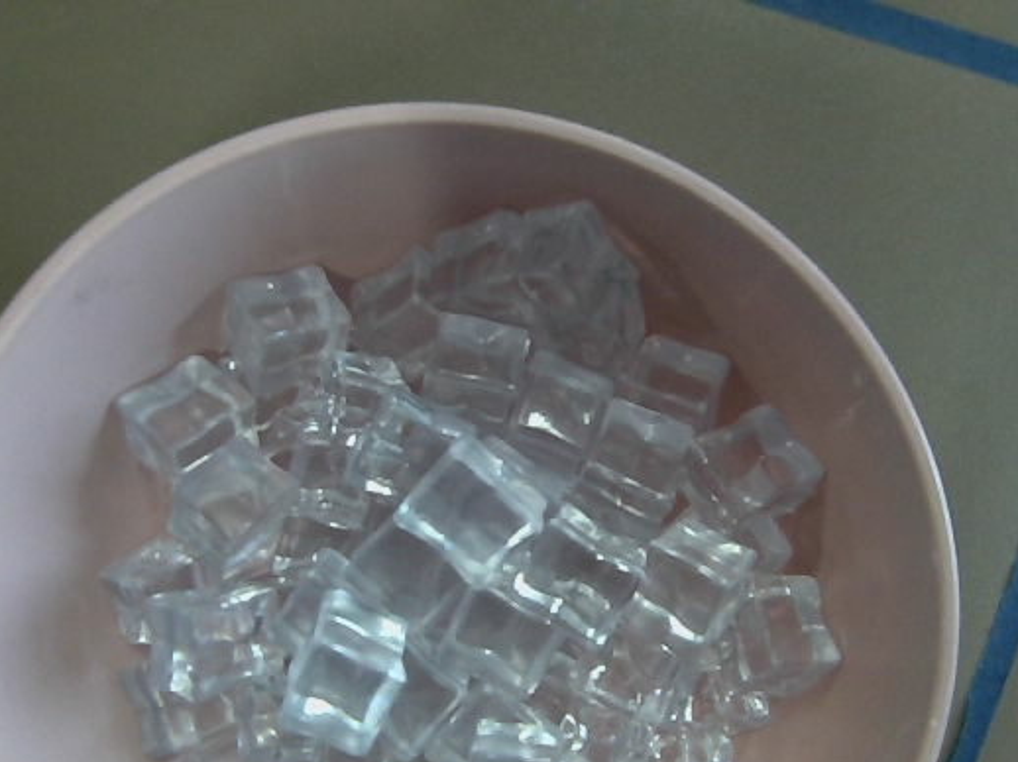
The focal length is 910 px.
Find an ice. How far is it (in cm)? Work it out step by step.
Pixel: (185, 413)
Endpoints: (128, 441), (245, 390)
Size in pixels = sqrt((245 - 128)^2 + (441 - 390)^2) = 128 px
True size ≈ 3.0 cm
Distance from the camera = focal length * true size / size in pixels = 910 * 3.0 / 128 = 21.3 cm
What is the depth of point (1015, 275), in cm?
26.3
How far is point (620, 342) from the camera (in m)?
0.21
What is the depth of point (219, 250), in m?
0.20
